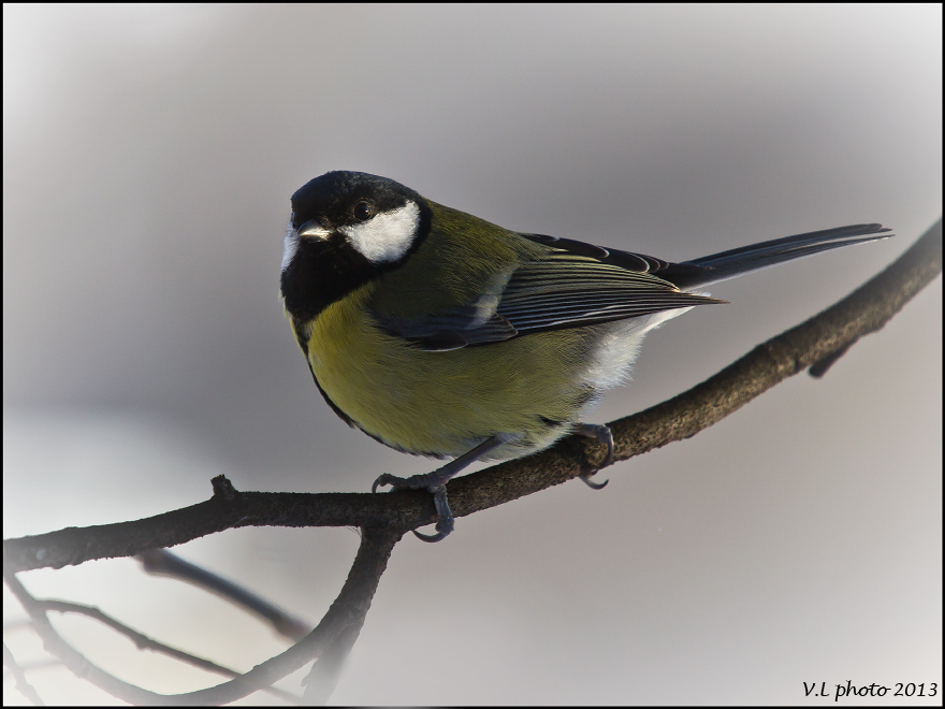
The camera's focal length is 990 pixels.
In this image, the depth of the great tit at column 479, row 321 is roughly 18.8 cm.
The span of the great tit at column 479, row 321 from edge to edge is 5.9 cm.
